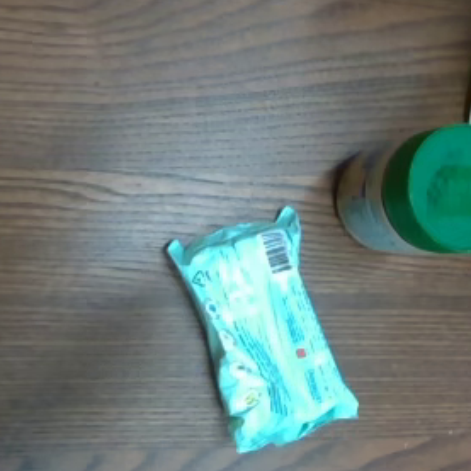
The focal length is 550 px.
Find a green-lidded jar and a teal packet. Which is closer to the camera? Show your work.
Green-lidded jar: pixel (427, 196), depth ≈ 27.3 cm
Teal packet: pixel (284, 390), depth ≈ 30.9 cm
Compare the depths: 27.3 < 30.9
Closer: green-lidded jar
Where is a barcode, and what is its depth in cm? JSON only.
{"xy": [272, 238], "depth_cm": 32.1}
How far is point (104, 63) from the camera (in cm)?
33.1
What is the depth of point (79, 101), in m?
0.327
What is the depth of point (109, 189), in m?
0.326
